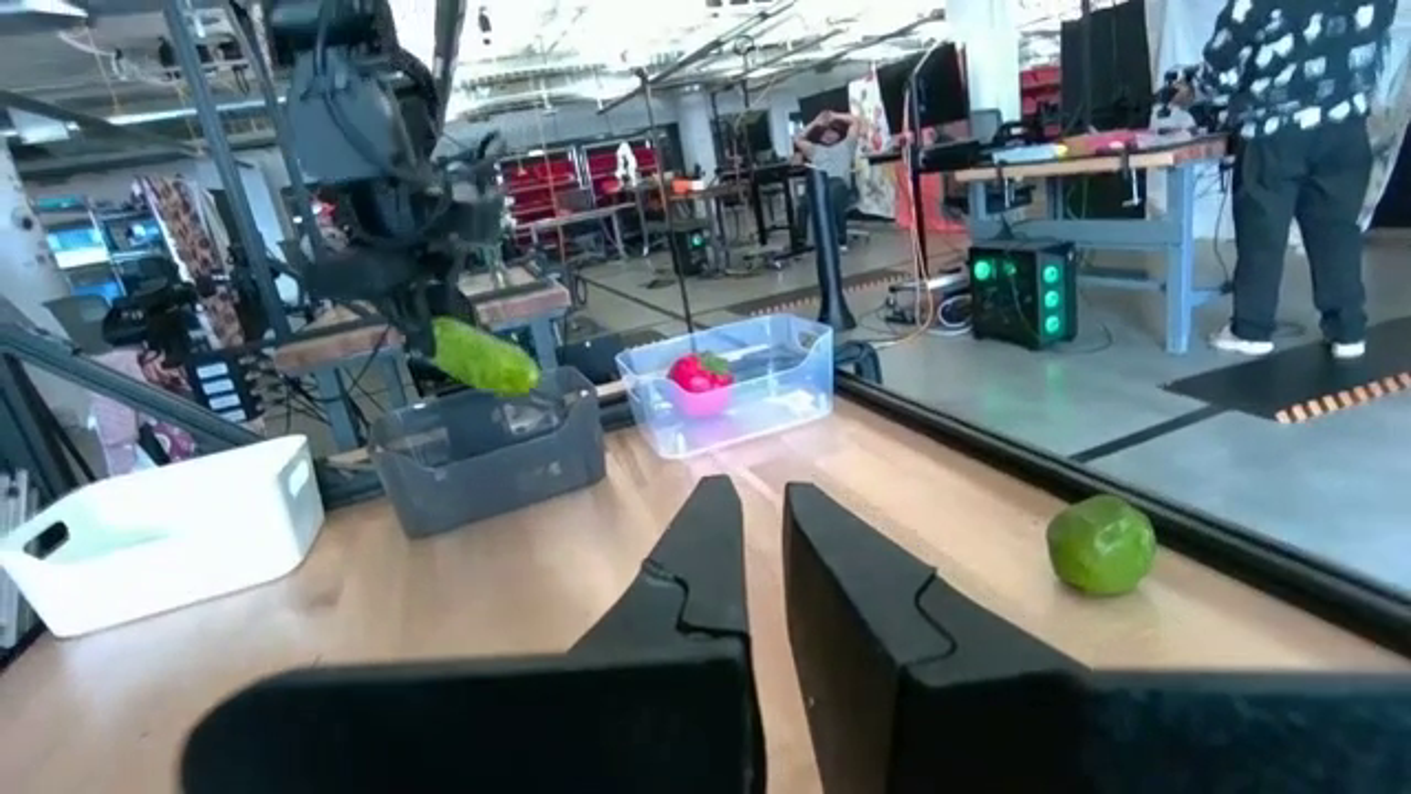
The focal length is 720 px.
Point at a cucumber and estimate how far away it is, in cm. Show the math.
Pixel: (481, 362)
Endpoints: (435, 341), (536, 384)
Apparent size = sqrt((536 - 435)**2 + (384 - 341)**2) = 110 px
Physical size ~ 8.9 cm
Depth = focal length * physical size / apparent size = 720 * 8.9 / 110 = 58.3 cm
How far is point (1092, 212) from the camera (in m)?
3.645
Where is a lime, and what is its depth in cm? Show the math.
Pixel: (1099, 528)
Endpoints: (1102, 495), (1102, 594)
Apparent size = 594 - 495 = 99 px
Physical size ~ 5.3 cm
Depth = focal length * physical size / apparent size = 720 * 5.3 / 99 = 38.5 cm
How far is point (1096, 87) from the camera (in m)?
3.478
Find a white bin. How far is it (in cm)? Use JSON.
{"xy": [148, 552], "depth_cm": 53.8}
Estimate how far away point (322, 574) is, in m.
0.559
